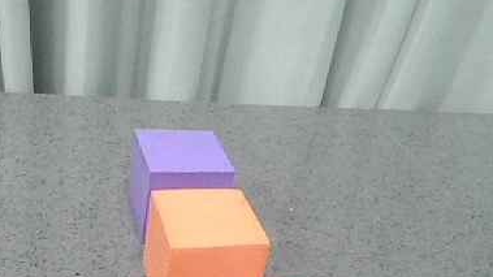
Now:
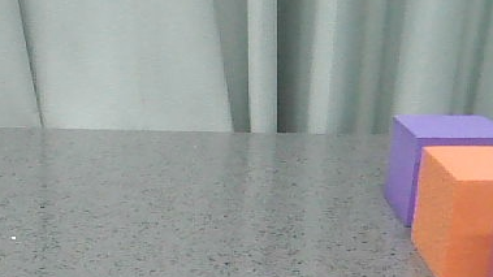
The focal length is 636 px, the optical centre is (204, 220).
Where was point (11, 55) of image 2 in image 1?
out of view
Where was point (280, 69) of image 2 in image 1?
[33, 22]
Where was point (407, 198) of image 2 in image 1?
[143, 218]
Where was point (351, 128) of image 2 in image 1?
[110, 83]
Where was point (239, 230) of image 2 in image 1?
out of view
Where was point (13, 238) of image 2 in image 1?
out of view
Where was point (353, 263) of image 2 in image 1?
out of view
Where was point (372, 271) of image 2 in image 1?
out of view
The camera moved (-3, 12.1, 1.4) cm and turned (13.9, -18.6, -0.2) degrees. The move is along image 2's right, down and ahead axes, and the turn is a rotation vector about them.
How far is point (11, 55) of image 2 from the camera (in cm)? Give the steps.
In image 1: out of view, so can't triangulate
Estimated depth: about 62.3 cm
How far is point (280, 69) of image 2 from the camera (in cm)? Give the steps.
In image 1: (33, 22)
Lens distortion: small
Without the rotation = (33, 22) rotated by (-13.9, 18.6, 0.2) degrees = (247, 187)
Parallax in y = 187 - 69 = 118 px
Pixels from centre = 187 - 220 = -33 px
Depth = (focal length * move down - pixels from centre * move ahead) / parallax = (636 * 12.1 - (-33) * 1.4) / 118 = (7695.6 - (-46.2)) / 118 = 7741.8 / 118 = 65.6 cm
